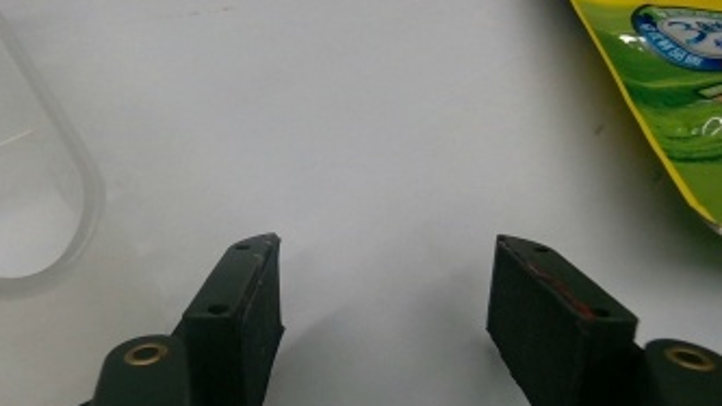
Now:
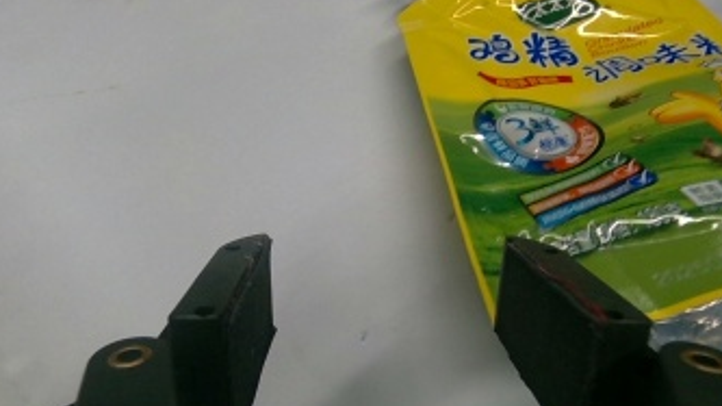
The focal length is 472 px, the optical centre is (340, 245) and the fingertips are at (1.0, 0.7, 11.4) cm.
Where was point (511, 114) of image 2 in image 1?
[673, 19]
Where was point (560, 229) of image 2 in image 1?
out of view
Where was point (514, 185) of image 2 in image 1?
[689, 82]
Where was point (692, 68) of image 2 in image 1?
out of view
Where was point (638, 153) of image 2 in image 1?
out of view
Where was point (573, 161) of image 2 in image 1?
out of view
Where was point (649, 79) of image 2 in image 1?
out of view
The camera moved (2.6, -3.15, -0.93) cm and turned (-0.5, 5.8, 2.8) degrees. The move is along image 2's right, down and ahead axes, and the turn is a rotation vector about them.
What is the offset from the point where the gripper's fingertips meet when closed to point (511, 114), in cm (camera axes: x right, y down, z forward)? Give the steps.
Match in image 1: (673, 19)
Lens distortion: small
Without the rotation = (673, 19) rotated by (0.5, -5.8, -2.8) degrees = (597, 14)
Shift in y = 14 - 114 = -100 px
Pixels from centre = 14 - 245 = -231 px
Depth = (focal length × move down - pixels from centre × move ahead) / shift = (472 × (-3.15) - (-231) × (-0.93)) / (-100) = (-1486.8 - 214.83) / (-100) = -1701.63 / (-100) = 17.0 cm
Right of the camera = (x - centre x) × depth / focal length = (511 - 340) × 17.0 / 472 = 6.2 cm
Down from the camera = (y - centre y) × depth / focal length = (114 - 245) × 17.0 / 472 = -4.7 cm
From the fingertips = (right, down, depth) - fingertips = (6.2, -4.7, 17.0) - (1.0, 0.7, 11.4) = (5.2, -5.4, 5.6) cm
Between the fingers? no
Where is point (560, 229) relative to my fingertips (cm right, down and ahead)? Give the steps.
Match in image 1: out of view, so can't triangulate
Depth ≈ 12.8 cm
Right of the camera = (x - centre x) × depth / focal length = (560 - 340) × 12.8 / 472 = 6.0 cm
Down from the camera = (y - centre y) × depth / focal length = (229 - 245) × 12.8 / 472 = -0.4 cm
From the fingertips = (right, down, depth) - fingertips = (6.0, -0.4, 12.8) - (1.0, 0.7, 11.4) = (5.0, -1.1, 1.4) cm
Between the fingers? no
